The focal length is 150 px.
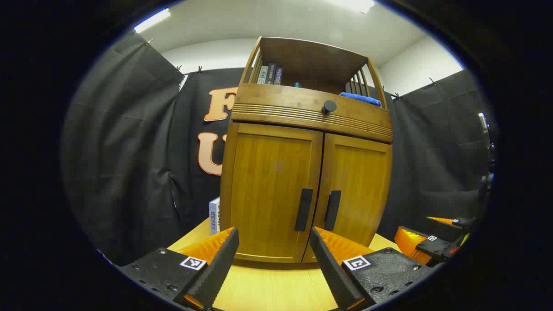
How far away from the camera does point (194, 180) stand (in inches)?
37.56

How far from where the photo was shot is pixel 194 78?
0.969m

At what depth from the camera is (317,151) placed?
0.400 meters

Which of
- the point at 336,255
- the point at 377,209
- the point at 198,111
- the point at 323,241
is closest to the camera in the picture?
the point at 336,255

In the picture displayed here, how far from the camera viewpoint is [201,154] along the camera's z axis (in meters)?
0.938

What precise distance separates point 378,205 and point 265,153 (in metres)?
0.431

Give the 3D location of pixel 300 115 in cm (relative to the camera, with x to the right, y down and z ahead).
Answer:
(7.0, -13.5, 40.7)

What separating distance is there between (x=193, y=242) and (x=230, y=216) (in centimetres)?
39.3

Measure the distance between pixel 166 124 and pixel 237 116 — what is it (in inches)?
33.61

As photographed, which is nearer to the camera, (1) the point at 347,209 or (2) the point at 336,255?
(2) the point at 336,255

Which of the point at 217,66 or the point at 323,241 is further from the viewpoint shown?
the point at 217,66

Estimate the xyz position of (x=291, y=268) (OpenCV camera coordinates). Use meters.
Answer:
(0.064, 0.533, 0.427)

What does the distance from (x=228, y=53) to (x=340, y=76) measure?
42.64 inches

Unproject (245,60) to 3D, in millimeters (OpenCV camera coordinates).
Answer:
(-277, -974, 1020)

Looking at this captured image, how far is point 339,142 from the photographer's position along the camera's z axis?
0.398 metres

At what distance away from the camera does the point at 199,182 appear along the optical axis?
95.2 centimetres

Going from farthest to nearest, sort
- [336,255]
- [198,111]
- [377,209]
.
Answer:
[198,111] → [377,209] → [336,255]

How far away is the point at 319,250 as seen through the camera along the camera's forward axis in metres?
0.100

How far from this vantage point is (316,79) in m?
0.811

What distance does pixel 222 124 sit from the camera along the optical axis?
3.080 ft

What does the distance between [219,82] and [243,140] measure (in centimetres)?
92.0

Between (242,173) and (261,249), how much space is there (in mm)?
299

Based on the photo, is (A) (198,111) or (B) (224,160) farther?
(A) (198,111)
